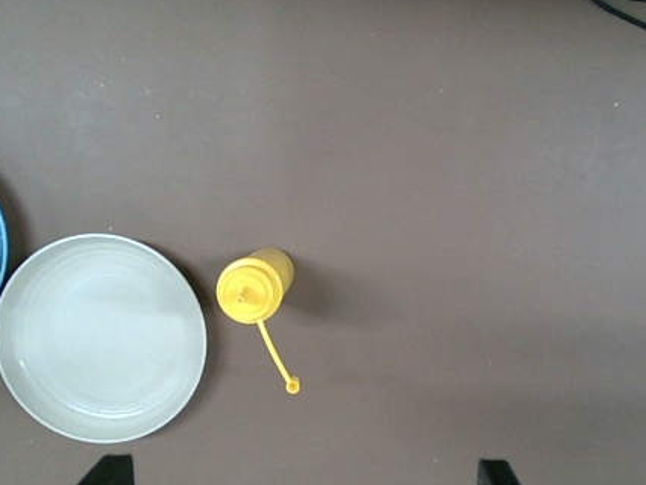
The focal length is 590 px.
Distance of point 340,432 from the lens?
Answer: It's 22.6in away.
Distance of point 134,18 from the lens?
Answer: It's 21.8in away.
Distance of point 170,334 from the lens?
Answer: It's 22.2in away.
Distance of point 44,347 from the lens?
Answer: It's 22.4in away.
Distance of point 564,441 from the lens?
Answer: It's 22.4in away.
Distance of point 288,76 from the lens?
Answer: It's 21.8in away.
